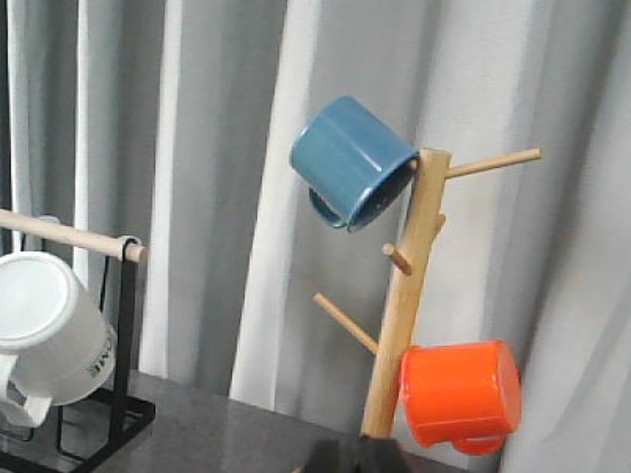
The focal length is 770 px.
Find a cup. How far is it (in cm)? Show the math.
Pixel: (353, 162)
Endpoints: (309, 124), (389, 204)
Apparent size = √((389 − 309)² + (204 − 124)²) = 113 px
Actual size ≈ 8.0 cm
Distance = focal length × actual size ÷ apparent size = 770 × 8.0 ÷ 113 = 54.5 cm
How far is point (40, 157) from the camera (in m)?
0.761
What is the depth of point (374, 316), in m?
0.715
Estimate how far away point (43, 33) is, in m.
0.720
